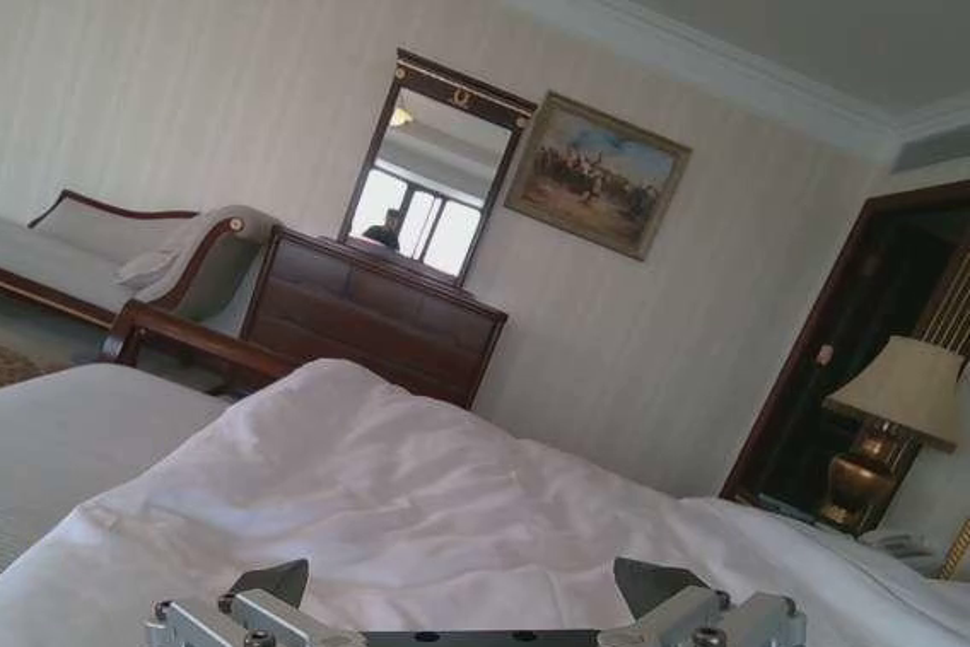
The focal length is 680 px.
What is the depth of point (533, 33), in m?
3.349
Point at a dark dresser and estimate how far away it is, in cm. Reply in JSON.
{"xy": [330, 299], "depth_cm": 312.9}
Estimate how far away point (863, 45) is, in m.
2.924
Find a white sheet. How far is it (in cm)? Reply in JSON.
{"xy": [436, 521], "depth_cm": 88.7}
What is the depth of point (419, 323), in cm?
314.6
